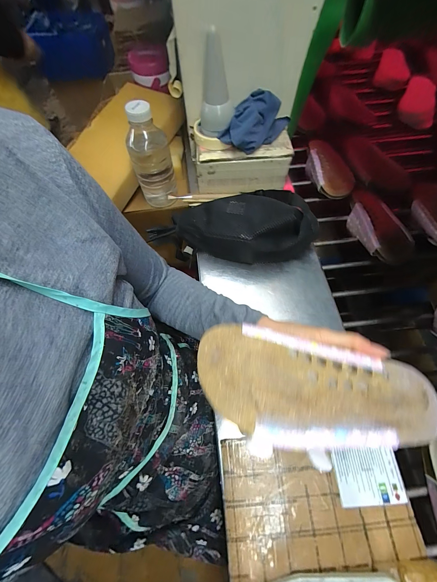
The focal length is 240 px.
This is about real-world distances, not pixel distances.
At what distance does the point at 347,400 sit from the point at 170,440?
245 mm

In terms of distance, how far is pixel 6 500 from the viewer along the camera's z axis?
0.466 ft

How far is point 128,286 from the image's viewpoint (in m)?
0.242

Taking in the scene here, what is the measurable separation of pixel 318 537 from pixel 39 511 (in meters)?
0.313

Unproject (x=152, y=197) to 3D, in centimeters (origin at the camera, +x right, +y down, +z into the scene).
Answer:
(-17.0, -23.9, 62.1)

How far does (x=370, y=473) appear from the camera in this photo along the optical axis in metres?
0.318

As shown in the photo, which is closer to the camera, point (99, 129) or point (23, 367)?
point (23, 367)

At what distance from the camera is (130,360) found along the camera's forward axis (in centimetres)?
21.0

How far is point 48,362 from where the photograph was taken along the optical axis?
0.158 metres

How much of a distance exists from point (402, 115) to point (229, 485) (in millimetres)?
1014

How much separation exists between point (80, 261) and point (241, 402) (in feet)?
0.542

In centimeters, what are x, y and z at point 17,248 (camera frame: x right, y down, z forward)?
(-13.0, -2.8, 15.6)

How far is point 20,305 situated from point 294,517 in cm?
38.0

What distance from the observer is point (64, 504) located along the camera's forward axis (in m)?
0.171

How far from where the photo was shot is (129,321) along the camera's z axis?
0.227 meters

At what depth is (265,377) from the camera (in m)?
0.202

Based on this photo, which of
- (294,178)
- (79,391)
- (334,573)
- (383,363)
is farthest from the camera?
(294,178)

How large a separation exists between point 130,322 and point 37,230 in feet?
0.340

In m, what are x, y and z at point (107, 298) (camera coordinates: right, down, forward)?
(-0.092, 0.006, 0.201)

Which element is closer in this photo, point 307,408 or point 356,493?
point 307,408

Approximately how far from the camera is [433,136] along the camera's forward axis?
0.689 meters

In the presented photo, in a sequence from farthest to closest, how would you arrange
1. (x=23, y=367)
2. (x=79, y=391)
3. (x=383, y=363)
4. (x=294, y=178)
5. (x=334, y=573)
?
(x=294, y=178) > (x=334, y=573) > (x=383, y=363) > (x=79, y=391) > (x=23, y=367)

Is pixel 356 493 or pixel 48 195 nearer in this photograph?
pixel 48 195
